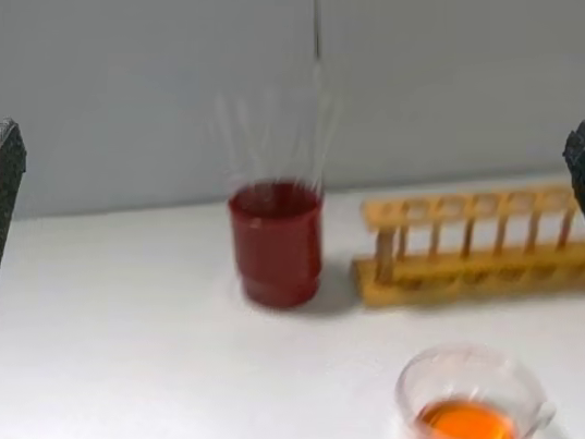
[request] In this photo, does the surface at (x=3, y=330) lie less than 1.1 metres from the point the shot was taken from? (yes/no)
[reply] yes
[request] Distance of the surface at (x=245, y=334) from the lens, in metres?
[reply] The depth is 0.572 metres.
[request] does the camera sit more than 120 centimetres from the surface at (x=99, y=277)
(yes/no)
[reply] no
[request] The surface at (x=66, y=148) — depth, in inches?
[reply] Close to 29.6 inches.
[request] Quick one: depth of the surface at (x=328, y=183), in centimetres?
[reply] It's about 79.6 centimetres away.
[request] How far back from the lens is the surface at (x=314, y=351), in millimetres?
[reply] The depth is 553 millimetres.
